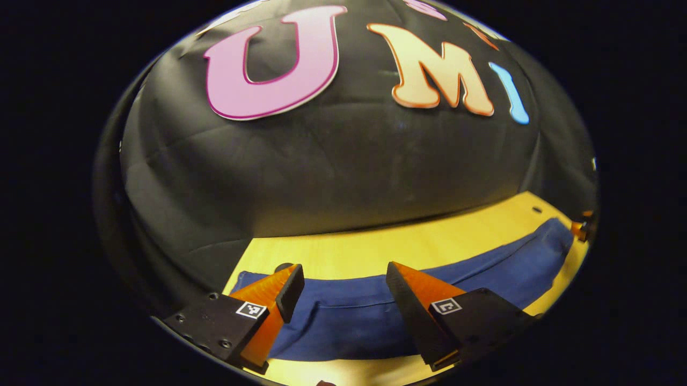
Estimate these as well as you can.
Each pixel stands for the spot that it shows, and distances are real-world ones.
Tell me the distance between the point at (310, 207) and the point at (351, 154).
16.7 centimeters
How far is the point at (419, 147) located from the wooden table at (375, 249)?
27.4 centimeters
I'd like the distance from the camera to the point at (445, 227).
39.9 centimeters
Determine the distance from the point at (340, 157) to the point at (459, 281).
36.2 centimeters
